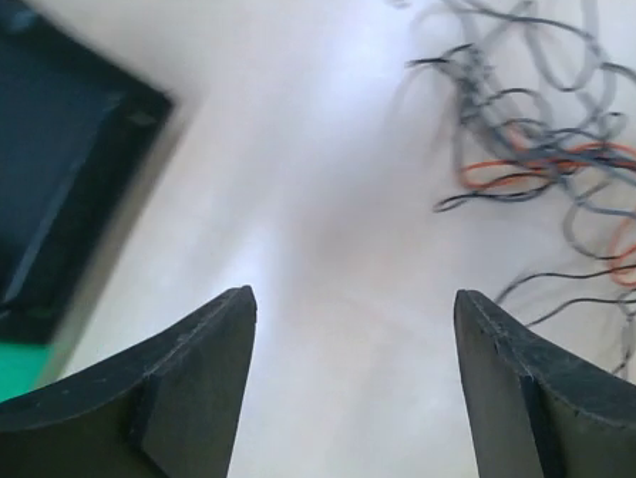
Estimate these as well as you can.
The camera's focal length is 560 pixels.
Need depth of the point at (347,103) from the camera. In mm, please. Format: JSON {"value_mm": 269}
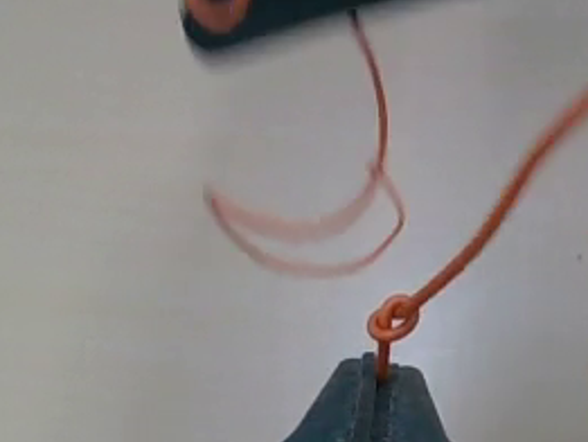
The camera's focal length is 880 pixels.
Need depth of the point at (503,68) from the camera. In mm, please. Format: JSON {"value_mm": 463}
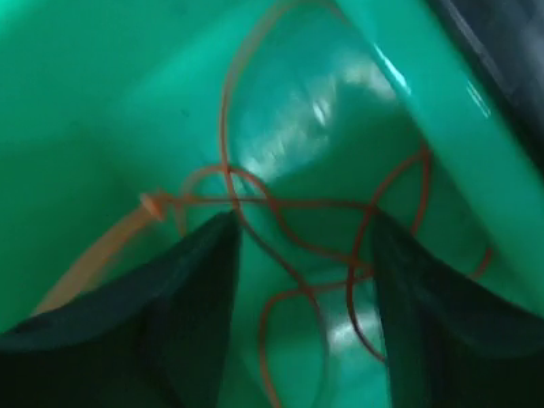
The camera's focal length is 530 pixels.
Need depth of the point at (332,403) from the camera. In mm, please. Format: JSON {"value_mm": 183}
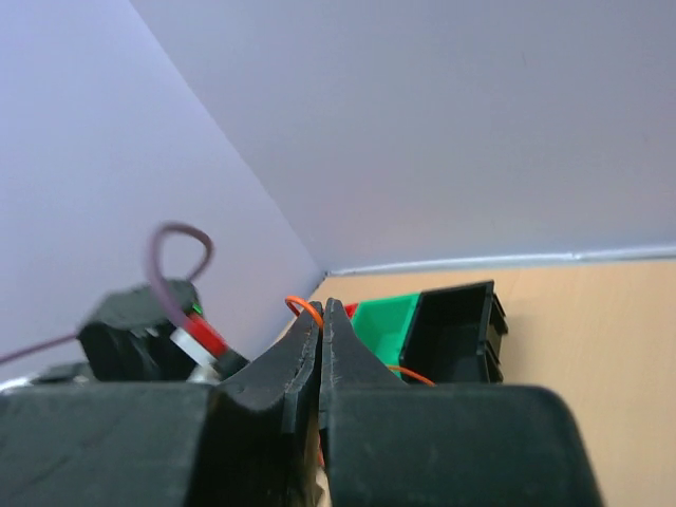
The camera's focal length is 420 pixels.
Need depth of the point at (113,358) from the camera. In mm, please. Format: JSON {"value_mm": 261}
